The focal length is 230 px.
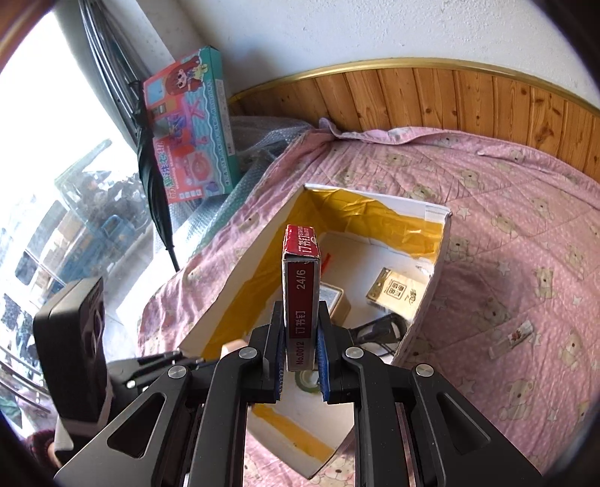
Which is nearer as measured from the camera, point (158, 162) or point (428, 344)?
point (428, 344)

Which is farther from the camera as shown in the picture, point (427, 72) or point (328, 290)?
point (427, 72)

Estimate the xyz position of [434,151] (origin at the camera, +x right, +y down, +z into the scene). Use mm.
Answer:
(322, -229, 439)

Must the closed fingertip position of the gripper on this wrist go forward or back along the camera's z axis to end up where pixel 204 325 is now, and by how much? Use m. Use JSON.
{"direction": "forward", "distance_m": 0.144}

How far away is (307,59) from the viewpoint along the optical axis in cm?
46.9

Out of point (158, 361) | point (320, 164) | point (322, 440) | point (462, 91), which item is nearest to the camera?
point (158, 361)

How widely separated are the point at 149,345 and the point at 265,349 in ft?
1.682

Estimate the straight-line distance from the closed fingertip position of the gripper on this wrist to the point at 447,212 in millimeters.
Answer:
211

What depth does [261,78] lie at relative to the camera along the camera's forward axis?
1.979 ft

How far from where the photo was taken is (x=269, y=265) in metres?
0.346

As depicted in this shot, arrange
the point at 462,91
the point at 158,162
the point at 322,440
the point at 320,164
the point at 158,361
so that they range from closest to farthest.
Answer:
the point at 158,361, the point at 322,440, the point at 462,91, the point at 320,164, the point at 158,162

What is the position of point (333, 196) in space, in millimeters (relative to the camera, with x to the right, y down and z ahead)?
(54, -76, 334)

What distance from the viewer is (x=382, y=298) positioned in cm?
29.3

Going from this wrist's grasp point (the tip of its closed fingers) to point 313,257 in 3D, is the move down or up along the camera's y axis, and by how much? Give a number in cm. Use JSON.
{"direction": "up", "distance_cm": 3.3}

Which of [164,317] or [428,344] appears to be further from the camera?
[164,317]

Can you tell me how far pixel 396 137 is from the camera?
49.5 centimetres

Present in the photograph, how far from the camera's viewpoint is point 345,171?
50.9 cm

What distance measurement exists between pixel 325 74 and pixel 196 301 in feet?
2.116

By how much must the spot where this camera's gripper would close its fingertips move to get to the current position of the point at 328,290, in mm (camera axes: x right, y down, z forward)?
(40, 20, 176)

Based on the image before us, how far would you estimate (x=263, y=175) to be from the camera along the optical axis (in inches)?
23.53

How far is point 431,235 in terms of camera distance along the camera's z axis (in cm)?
27.1

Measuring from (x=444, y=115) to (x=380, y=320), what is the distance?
0.478 m

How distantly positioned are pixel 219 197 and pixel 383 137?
53.5cm

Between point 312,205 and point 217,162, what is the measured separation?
0.408 metres

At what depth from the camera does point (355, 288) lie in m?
0.344

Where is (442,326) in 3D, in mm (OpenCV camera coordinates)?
(196, 106, 254)

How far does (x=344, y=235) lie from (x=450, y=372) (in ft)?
0.933
